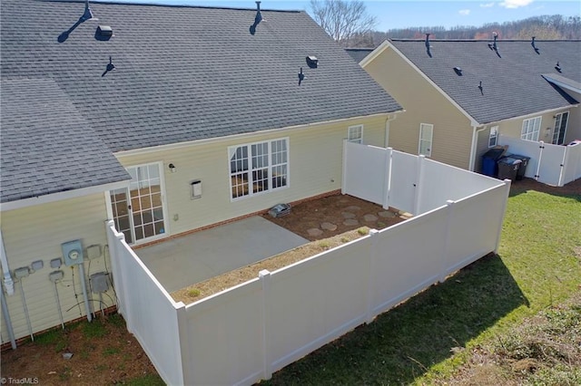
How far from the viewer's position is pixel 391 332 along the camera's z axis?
7348 millimetres

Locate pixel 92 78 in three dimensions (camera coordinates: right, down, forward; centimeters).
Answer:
(-500, -290, 1072)

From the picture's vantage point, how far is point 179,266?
959 centimetres

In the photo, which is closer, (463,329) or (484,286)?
(463,329)

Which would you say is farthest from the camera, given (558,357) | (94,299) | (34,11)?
(34,11)

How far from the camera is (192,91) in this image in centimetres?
1187

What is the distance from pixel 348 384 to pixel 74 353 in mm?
4386

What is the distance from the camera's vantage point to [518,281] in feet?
29.6

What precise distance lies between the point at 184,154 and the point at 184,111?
3.96ft

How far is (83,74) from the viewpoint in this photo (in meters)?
10.7

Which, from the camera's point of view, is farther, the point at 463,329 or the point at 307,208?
the point at 307,208

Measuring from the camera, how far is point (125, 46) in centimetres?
1211

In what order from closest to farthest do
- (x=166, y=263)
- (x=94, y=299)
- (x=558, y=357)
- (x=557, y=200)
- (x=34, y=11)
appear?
(x=558, y=357), (x=94, y=299), (x=166, y=263), (x=34, y=11), (x=557, y=200)

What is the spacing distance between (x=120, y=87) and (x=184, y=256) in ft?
15.3

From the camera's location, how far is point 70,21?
12047 millimetres

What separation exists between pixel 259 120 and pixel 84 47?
16.6 feet

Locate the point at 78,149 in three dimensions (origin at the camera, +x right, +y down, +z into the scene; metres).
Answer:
(-3.77, -0.78, 7.55)

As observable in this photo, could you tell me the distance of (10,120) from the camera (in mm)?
7742

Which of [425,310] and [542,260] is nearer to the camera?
[425,310]

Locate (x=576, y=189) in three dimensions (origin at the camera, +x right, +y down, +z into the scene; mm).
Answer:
(10424, -116, 15516)

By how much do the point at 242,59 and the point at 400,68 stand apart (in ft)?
26.9

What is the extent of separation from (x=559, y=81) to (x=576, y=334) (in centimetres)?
1911

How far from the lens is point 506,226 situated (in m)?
11.9
